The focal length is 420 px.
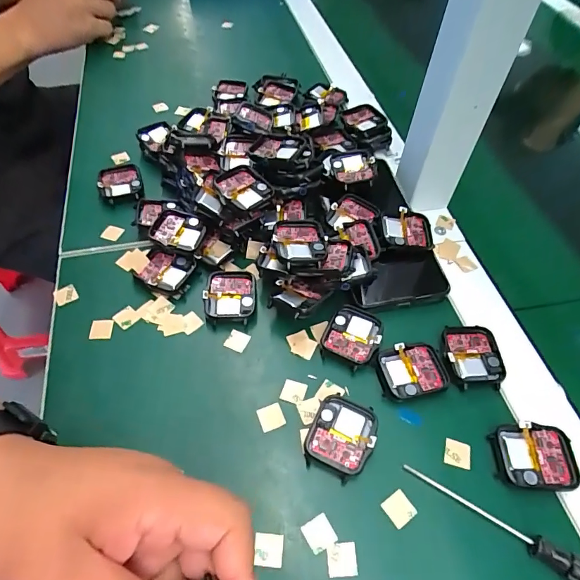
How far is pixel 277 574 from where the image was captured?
22.1 centimetres

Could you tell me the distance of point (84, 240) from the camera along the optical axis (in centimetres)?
35.6

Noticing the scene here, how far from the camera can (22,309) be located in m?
1.189

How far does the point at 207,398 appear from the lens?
10.92 inches

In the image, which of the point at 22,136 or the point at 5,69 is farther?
the point at 22,136

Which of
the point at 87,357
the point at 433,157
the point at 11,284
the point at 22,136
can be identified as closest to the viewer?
the point at 87,357

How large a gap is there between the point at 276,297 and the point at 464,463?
6.29 inches

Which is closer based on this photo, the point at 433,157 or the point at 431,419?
the point at 431,419

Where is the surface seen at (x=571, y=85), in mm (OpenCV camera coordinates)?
(686, -498, 1022)

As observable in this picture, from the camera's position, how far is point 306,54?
24.89 inches

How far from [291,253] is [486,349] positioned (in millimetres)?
155

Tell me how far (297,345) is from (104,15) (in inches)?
21.25

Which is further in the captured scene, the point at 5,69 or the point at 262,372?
the point at 5,69

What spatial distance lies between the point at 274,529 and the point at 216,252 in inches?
8.05

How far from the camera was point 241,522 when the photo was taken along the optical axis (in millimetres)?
182

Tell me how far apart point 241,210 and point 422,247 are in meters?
0.147

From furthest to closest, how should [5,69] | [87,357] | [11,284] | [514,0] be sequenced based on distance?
[11,284]
[5,69]
[87,357]
[514,0]

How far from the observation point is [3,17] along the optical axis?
20.33 inches

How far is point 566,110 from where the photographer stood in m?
1.029

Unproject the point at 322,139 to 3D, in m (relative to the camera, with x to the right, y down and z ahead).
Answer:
(0.032, -0.151, 0.421)

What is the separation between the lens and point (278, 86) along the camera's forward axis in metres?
0.462

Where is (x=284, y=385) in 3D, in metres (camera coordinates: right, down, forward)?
(-0.004, 0.064, 0.283)

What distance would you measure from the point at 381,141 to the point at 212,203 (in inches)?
7.69
